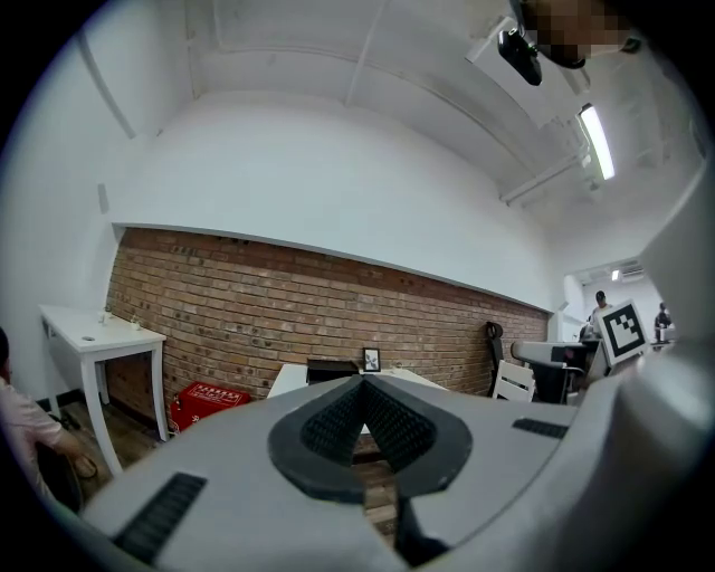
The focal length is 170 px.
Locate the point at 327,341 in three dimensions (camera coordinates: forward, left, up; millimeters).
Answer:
(977, 188, -324)

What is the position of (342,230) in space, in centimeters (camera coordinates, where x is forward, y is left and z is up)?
(97.0, 10.0, 34.0)

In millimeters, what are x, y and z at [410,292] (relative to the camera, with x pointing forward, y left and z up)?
(1202, -377, -34)

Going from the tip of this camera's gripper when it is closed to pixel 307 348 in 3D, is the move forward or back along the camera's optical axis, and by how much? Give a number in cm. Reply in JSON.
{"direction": "forward", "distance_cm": 82.6}

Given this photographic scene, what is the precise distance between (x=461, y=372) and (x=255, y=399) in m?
1.56

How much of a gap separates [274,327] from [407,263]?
91.2cm

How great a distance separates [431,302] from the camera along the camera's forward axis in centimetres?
124.5

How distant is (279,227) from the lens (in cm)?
86.5

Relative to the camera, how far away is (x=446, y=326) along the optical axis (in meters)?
1.25

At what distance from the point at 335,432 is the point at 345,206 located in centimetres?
111.1

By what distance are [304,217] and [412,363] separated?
1.20 m

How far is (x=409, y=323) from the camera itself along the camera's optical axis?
45.56 inches

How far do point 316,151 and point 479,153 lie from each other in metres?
1.98

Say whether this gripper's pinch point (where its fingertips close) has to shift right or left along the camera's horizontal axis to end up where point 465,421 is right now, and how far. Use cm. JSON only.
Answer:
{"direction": "right", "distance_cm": 3.3}

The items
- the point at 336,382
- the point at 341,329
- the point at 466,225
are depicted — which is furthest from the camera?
the point at 466,225

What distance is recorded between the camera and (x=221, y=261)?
0.86 m

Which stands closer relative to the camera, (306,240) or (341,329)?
(306,240)

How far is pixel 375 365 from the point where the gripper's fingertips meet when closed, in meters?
0.98

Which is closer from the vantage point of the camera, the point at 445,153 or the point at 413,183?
the point at 413,183

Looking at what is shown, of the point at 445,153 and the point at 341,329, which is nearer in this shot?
the point at 341,329

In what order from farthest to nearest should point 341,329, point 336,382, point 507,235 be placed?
point 507,235 > point 341,329 > point 336,382

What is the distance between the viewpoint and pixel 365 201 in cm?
105.6

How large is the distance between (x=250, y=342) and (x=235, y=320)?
0.16 metres

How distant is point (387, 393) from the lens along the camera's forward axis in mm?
82

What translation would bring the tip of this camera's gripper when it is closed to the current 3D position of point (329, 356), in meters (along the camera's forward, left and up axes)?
(0.851, 0.189, -0.365)

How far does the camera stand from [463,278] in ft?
3.97

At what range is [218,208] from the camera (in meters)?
0.77
